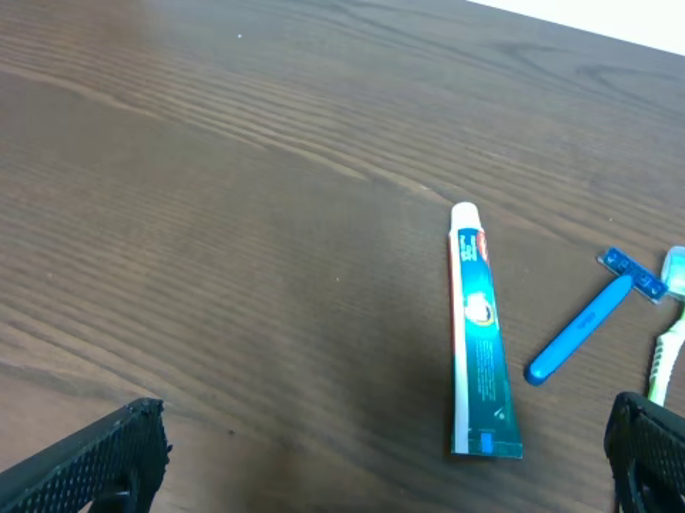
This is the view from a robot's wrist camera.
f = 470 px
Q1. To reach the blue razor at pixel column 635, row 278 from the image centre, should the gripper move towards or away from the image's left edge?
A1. away from

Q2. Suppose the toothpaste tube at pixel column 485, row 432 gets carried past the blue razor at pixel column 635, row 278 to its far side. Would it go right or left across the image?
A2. right

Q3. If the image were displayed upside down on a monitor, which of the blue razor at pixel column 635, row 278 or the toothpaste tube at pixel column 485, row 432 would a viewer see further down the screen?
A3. the blue razor

